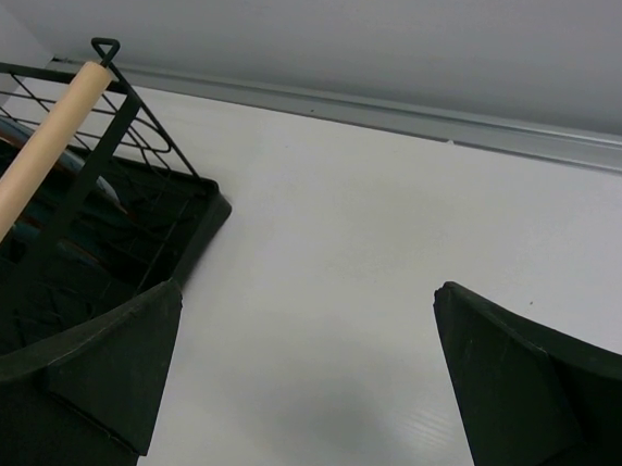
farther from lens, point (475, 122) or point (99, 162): point (475, 122)
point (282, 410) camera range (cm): 37
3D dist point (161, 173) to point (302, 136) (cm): 17
